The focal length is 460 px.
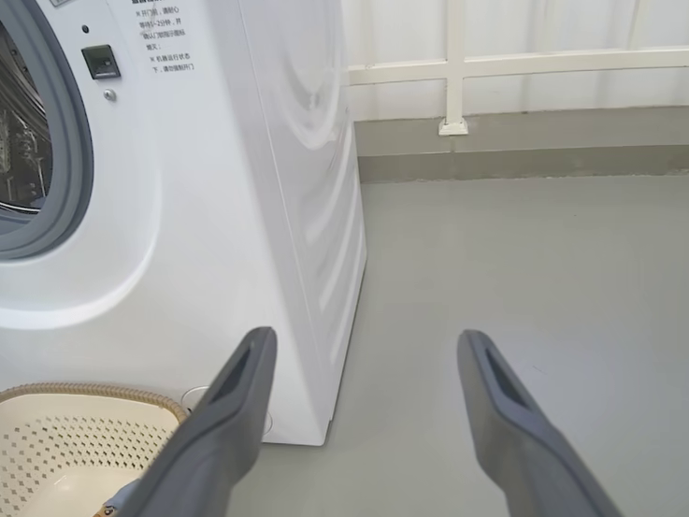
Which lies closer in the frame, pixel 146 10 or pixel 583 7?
pixel 146 10

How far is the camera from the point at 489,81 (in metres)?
1.15

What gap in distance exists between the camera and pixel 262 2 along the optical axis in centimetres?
34.7

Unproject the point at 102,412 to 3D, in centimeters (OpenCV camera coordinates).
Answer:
(-26.9, 17.2, 51.7)

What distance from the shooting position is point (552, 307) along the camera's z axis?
0.70m

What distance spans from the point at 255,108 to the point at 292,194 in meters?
0.09

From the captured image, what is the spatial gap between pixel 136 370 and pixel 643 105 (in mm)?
1240

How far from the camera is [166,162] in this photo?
337 millimetres

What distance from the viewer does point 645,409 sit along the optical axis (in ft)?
1.75

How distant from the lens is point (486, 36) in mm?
1032

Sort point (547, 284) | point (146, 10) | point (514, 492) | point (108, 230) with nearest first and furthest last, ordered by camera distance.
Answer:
point (514, 492) → point (146, 10) → point (108, 230) → point (547, 284)

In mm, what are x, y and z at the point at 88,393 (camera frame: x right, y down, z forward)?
(-279, 147, 507)

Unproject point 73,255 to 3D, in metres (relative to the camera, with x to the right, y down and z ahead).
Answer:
(-0.249, -0.002, 0.430)

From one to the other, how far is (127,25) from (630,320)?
69.5 centimetres

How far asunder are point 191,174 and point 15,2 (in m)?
0.15

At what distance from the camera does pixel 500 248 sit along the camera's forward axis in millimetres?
840

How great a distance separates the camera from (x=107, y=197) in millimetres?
384

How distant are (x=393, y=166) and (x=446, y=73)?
0.760 ft

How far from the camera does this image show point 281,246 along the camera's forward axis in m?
0.40

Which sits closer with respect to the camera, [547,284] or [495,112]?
[547,284]

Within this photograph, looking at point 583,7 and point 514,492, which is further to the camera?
point 583,7

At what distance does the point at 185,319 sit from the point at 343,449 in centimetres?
25.1

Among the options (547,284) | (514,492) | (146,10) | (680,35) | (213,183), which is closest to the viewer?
(514,492)
